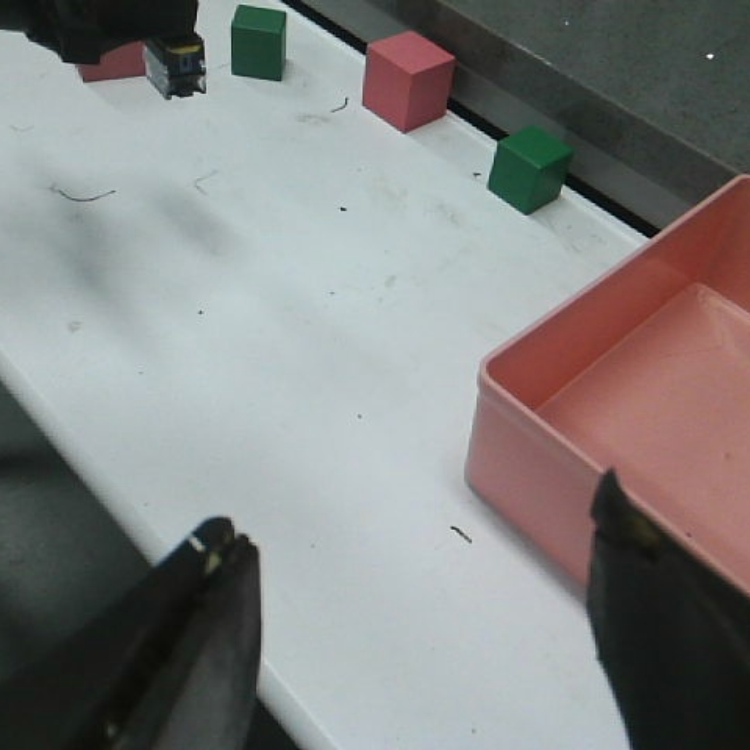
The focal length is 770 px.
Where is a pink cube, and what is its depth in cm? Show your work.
Pixel: (407, 71)
Edges: (402, 130), (413, 32)
Apparent size = √((413 - 402)² + (130 - 32)²) = 99 px
Physical size ≈ 9.4 cm
Distance from the camera = focal length × physical size / apparent size = 770 × 9.4 / 99 = 73.1 cm
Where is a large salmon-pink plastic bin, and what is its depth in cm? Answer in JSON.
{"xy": [730, 371], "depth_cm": 57.0}
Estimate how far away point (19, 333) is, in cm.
50.3
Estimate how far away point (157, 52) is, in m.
0.476
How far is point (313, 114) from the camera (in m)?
0.729
